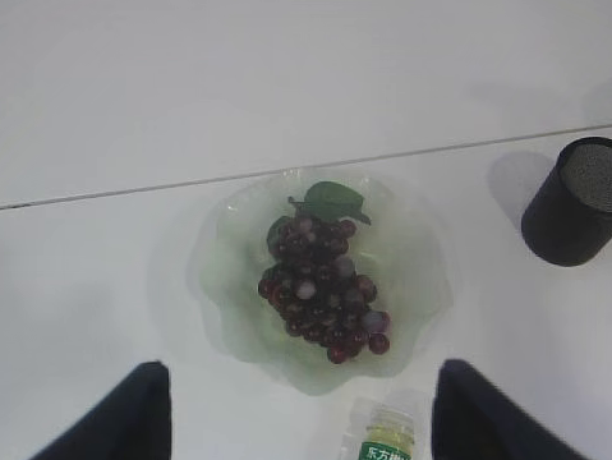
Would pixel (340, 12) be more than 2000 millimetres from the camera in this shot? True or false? false
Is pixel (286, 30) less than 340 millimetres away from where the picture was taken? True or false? false
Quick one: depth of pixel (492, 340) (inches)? 23.2 inches
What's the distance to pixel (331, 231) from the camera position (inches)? 23.0 inches
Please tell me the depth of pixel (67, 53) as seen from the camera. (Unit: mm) 751 millimetres
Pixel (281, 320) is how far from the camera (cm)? 57.5 centimetres
